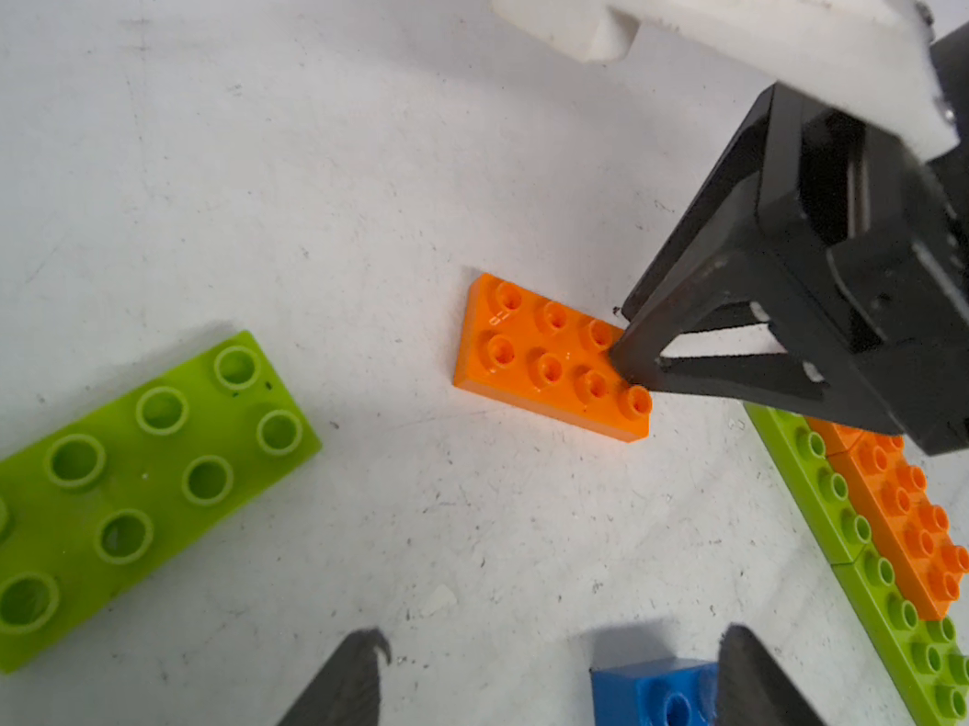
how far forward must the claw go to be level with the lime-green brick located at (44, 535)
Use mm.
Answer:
19 millimeters more.
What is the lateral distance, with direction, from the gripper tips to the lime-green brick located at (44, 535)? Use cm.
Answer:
It's 8.4 centimeters to the left.
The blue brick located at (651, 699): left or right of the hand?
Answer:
Looks like right.
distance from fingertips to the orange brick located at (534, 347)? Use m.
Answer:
About 0.092 meters.
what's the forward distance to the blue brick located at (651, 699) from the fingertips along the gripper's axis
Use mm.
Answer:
The blue brick located at (651, 699) is 31 millimeters ahead.
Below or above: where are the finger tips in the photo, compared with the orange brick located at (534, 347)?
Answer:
In the photo, the finger tips are below the orange brick located at (534, 347).
